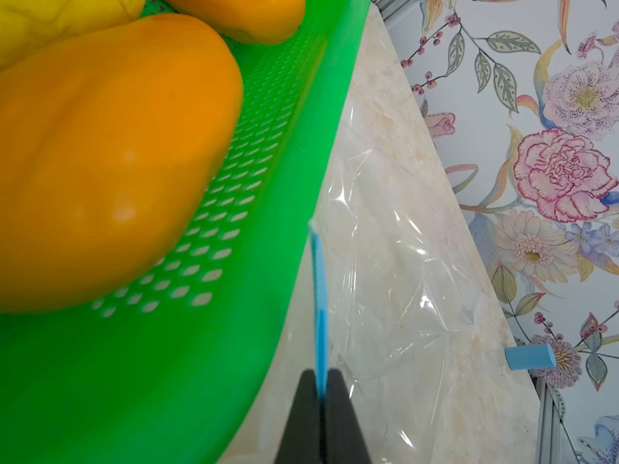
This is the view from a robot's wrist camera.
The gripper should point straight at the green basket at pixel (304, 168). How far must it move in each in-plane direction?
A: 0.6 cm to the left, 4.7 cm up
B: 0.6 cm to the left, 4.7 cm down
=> A
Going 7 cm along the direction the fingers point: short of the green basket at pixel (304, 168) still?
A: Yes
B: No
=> B
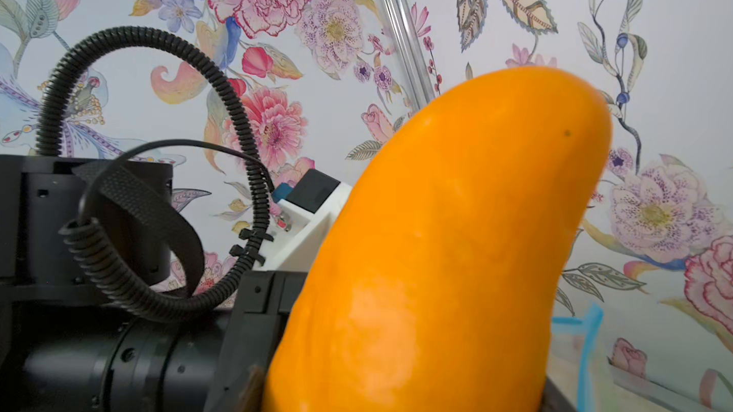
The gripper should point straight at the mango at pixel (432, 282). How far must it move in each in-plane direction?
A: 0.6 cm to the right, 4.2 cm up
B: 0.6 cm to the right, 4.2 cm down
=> A
